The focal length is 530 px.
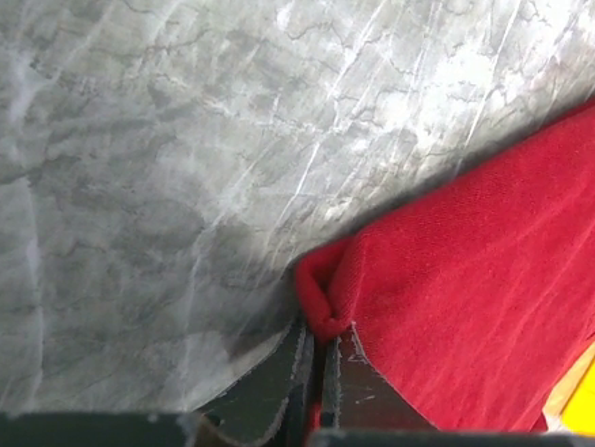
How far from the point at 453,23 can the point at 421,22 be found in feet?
0.044

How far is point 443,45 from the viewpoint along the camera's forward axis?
144mm

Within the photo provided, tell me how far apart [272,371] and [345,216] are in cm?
6.1

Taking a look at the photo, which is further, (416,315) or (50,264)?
(416,315)

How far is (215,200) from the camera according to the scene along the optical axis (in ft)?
0.388

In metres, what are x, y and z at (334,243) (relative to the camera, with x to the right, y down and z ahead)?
(0.011, 0.006, 0.149)

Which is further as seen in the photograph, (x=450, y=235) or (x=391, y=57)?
(x=450, y=235)

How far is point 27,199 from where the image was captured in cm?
9.3

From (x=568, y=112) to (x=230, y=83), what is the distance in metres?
0.163

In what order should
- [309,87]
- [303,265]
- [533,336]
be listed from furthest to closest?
[533,336], [303,265], [309,87]

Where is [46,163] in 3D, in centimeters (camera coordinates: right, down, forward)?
(-4.1, -1.0, 9.3)

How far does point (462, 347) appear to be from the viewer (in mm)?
204

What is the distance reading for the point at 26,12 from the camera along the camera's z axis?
0.082 metres

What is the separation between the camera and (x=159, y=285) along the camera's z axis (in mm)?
118

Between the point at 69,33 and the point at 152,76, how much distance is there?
0.015 meters

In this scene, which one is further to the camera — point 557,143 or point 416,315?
point 557,143

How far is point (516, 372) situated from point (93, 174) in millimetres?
247

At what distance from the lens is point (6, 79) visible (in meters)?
0.084

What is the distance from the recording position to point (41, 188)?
0.094m

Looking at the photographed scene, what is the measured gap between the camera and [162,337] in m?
0.125

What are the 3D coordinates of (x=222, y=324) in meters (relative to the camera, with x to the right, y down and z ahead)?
(-0.019, 0.026, 0.136)

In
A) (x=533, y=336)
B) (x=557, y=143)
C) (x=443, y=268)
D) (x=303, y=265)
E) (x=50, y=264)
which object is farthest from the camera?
(x=533, y=336)

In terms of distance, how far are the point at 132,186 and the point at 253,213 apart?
0.101 ft
